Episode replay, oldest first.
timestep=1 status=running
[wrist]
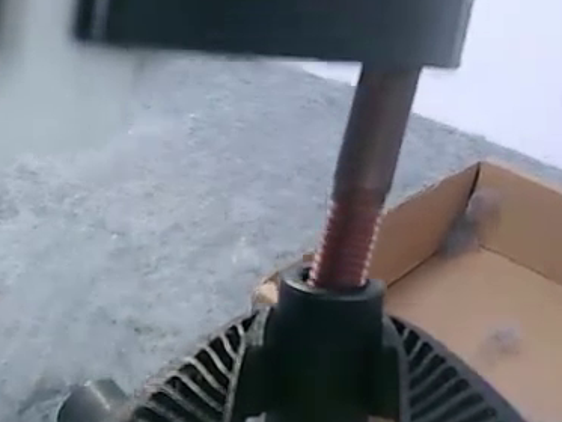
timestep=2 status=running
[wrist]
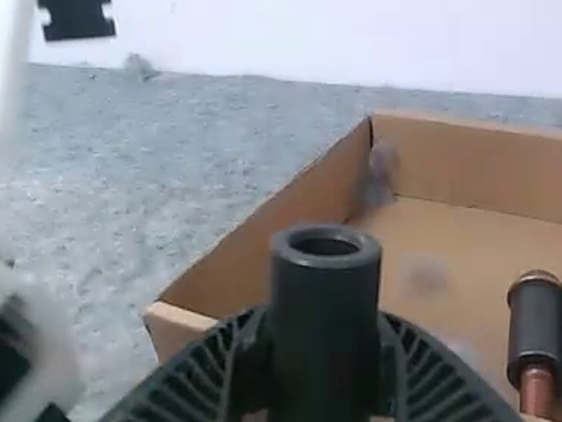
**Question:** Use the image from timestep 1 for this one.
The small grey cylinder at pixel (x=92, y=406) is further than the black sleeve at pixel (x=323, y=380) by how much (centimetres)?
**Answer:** ~7.4 centimeters

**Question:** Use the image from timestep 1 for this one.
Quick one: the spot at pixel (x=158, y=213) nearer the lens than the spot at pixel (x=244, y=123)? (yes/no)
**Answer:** Yes

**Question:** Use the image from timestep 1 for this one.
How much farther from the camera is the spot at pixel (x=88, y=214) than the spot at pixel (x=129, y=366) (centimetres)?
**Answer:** ~7.4 centimeters

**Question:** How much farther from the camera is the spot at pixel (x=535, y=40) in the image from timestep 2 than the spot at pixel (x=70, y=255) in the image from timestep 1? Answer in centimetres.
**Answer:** 10.9 centimeters

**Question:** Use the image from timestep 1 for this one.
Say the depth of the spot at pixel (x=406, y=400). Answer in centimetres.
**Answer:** ~10.1 centimeters

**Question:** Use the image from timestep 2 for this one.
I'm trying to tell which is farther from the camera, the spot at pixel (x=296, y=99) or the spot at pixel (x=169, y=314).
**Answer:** The spot at pixel (x=296, y=99)

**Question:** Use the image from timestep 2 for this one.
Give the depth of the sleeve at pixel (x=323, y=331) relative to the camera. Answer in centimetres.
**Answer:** ~10.9 centimeters

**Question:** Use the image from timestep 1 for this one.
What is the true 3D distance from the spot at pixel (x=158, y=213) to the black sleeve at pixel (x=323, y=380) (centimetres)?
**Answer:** ~19.6 centimeters

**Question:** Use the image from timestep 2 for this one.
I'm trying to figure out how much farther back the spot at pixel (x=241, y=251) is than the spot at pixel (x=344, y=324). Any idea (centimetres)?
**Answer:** ~13.1 centimeters

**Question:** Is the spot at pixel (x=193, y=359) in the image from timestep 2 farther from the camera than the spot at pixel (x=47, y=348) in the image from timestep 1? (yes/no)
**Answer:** No

